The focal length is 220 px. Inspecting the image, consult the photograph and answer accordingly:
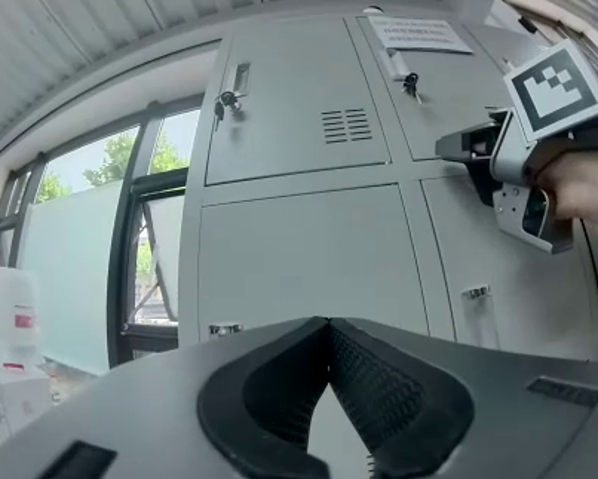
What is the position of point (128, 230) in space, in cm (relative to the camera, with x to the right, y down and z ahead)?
(-99.4, -2.6, 117.2)

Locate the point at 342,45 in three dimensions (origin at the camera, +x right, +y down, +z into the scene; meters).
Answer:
(0.076, -0.384, 0.341)

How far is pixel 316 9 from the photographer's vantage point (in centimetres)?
90.0

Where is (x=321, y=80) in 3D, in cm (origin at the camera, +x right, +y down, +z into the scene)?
(3.2, -26.8, 32.1)

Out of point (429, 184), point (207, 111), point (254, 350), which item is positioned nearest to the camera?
point (254, 350)

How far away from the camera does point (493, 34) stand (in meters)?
0.31

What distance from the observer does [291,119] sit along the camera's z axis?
1.016 feet

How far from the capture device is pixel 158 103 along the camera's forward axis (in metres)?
1.38

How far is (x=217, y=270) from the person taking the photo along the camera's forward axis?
0.27 metres

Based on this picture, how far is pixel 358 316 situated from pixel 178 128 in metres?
1.70

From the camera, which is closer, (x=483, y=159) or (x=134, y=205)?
(x=483, y=159)

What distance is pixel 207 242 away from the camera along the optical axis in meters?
0.28

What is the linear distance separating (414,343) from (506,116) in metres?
0.18

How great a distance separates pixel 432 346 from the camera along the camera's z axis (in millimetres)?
70

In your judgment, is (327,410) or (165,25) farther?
(165,25)

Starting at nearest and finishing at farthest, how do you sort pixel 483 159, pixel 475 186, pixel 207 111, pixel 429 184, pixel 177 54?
1. pixel 483 159
2. pixel 475 186
3. pixel 429 184
4. pixel 207 111
5. pixel 177 54

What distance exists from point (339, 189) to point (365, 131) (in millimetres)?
102

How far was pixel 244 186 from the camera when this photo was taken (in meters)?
0.29

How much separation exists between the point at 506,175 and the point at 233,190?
11.93 inches

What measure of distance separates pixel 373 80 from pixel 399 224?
0.848 feet

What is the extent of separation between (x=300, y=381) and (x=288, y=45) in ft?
1.73

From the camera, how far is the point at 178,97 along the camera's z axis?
53.53 inches

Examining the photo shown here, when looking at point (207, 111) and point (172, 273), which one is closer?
point (207, 111)
